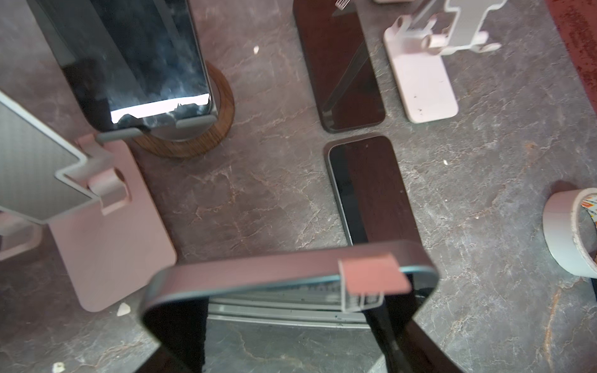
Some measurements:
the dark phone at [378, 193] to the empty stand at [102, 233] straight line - 9.2 in
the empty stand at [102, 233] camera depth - 6.4 in
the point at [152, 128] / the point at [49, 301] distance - 5.6 in
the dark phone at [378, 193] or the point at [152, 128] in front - the point at [152, 128]
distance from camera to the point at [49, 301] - 5.9 in
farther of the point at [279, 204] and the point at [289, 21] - the point at [289, 21]
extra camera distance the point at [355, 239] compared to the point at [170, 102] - 2.6 in
